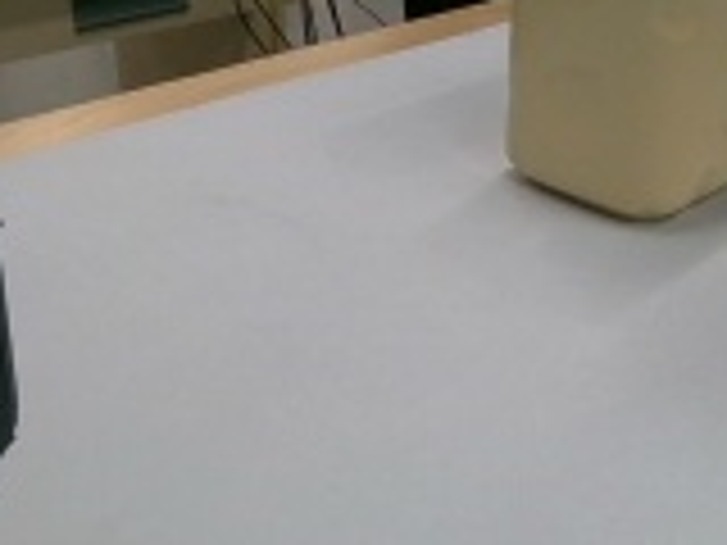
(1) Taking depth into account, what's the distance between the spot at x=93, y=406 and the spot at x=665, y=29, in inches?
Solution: roughly 8.7 in
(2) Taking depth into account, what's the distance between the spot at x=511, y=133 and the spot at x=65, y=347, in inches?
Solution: roughly 7.6 in
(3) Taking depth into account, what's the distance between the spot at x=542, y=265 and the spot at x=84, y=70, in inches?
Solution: roughly 85.1 in
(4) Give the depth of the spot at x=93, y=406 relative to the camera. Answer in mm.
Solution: roughly 280 mm
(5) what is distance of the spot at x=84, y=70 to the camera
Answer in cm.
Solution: roughly 232.7 cm
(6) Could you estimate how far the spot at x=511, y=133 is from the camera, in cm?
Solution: roughly 39.5 cm
